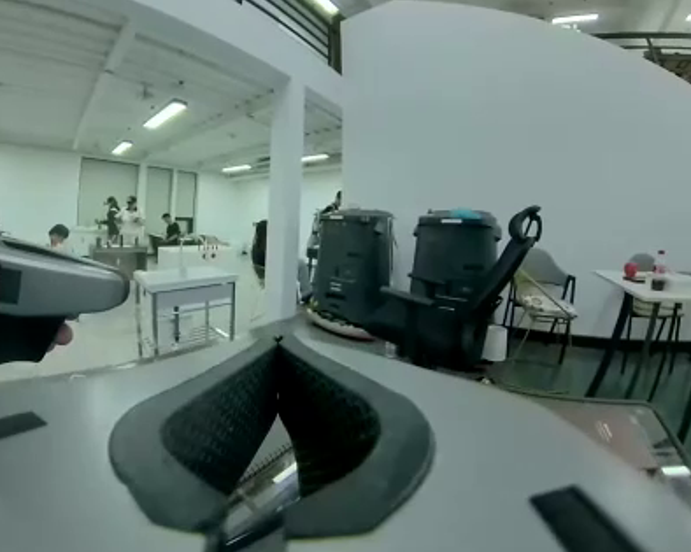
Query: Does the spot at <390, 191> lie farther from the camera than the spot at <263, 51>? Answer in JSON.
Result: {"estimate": true}
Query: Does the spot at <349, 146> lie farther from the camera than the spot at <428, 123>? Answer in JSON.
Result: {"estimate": true}
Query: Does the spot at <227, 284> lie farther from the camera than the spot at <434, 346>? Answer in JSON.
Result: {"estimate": true}
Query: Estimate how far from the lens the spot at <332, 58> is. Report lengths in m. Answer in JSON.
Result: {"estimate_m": 2.70}
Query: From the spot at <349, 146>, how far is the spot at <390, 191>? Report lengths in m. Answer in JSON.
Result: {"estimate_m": 0.73}
